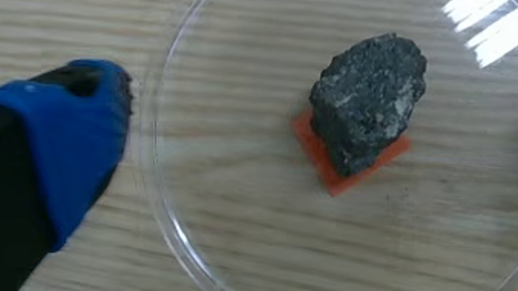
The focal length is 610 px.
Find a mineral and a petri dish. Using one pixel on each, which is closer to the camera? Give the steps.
Mineral: at (367, 101), depth ≈ 11.7 cm
Petri dish: at (241, 210), depth ≈ 13.8 cm
Depths: 11.7 < 13.8
Answer: mineral
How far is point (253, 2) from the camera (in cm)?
14.3
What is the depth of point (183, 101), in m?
0.142
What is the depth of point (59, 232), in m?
0.098
